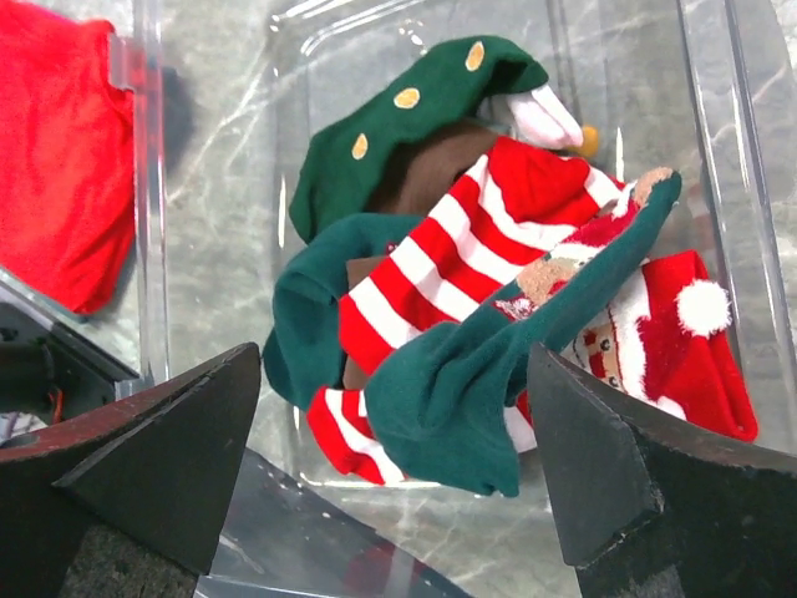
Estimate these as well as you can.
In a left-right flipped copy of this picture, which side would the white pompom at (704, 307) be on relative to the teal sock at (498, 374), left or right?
Left.
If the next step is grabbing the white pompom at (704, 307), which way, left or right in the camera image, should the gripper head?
Right.
